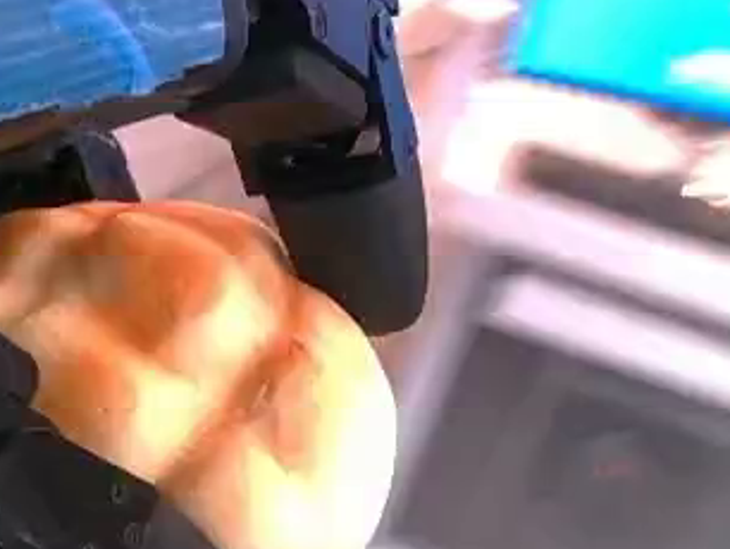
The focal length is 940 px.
viewer distance to the surface at (719, 22) - 1.07 m
the surface at (444, 473) depth (from camera) - 1.31 m
lens-to-surface at (726, 442) distance - 1.31 m
nearer of the surface at (549, 285) and the surface at (709, 483) - the surface at (549, 285)
the surface at (492, 373) z distance from camera - 1.25 m
the surface at (726, 232) observed depth - 1.10 m
distance between the surface at (492, 373) and the surface at (726, 232) - 0.33 m
